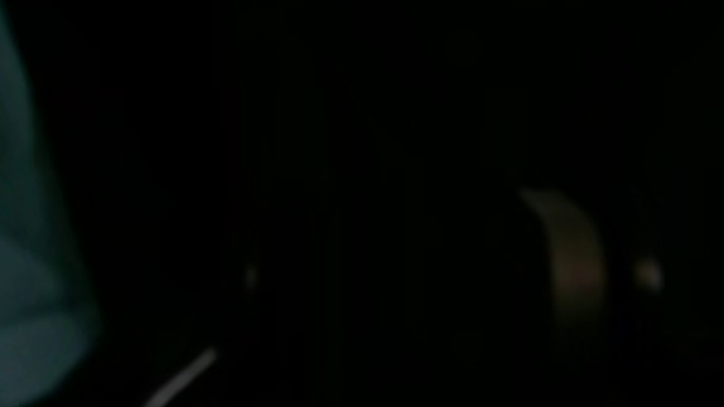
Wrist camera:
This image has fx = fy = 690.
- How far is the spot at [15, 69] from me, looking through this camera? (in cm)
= 17.2
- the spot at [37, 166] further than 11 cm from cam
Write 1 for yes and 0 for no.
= 1
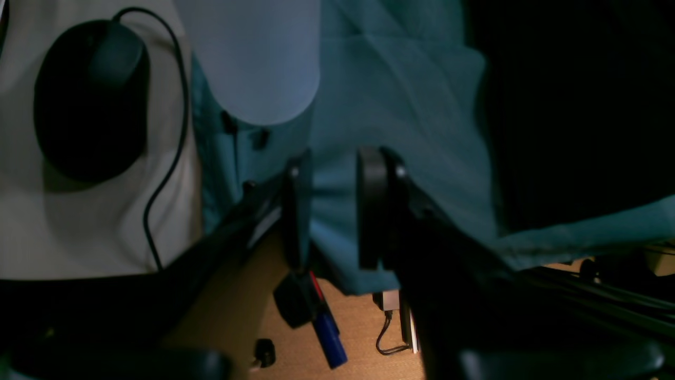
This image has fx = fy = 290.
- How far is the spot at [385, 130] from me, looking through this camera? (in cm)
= 22.9
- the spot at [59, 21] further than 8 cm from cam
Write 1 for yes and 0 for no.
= 1
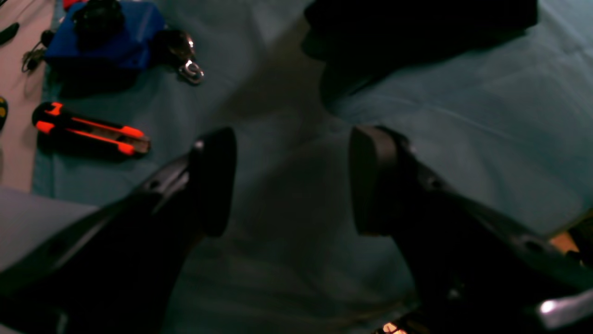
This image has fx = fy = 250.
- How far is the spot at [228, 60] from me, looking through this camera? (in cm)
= 33.5
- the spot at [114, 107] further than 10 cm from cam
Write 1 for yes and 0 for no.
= 1
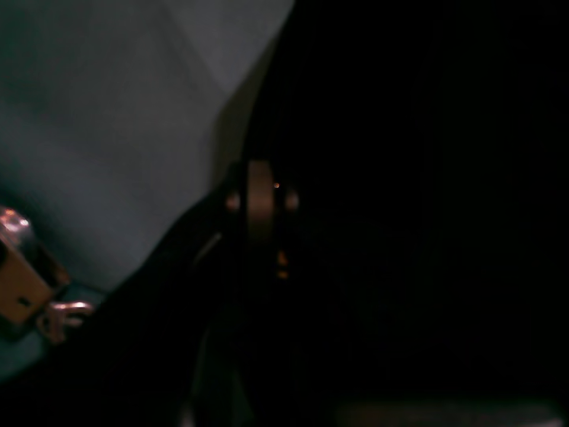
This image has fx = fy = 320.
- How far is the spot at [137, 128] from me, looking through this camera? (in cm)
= 12.3
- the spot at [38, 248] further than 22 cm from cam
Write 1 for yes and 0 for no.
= 0
